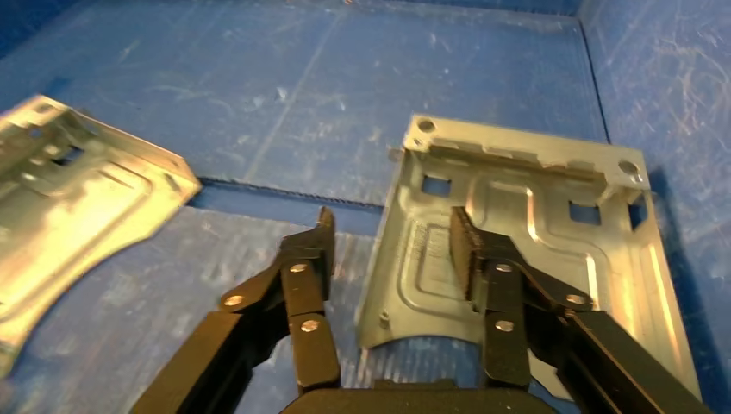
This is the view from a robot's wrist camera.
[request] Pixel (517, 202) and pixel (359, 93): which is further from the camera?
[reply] Pixel (359, 93)
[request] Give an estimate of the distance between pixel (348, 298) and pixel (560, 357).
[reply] Around 9.4 cm
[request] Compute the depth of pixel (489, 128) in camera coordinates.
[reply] Around 20.2 cm
